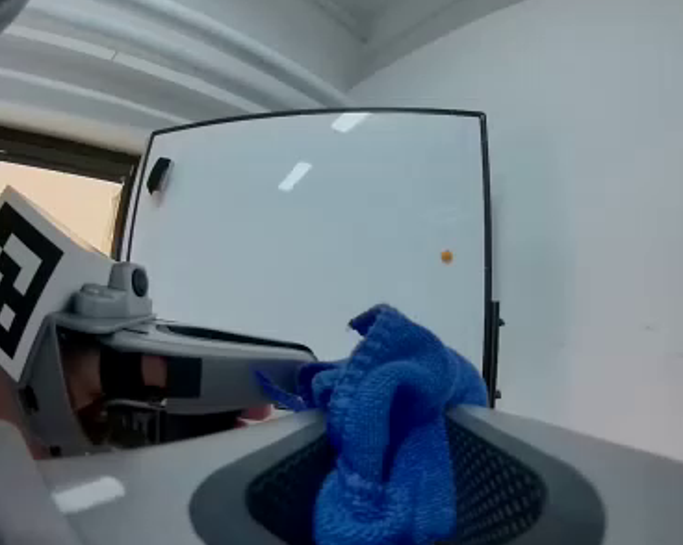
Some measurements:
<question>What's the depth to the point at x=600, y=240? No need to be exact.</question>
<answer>Roughly 62 centimeters from the viewpoint.</answer>
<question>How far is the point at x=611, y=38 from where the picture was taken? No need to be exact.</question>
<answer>Roughly 52 centimeters.</answer>
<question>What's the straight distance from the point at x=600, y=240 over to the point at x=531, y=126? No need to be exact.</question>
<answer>Approximately 48 centimeters.</answer>
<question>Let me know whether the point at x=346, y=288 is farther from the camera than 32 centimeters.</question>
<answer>Yes</answer>
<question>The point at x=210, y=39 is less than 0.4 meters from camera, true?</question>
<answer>No</answer>
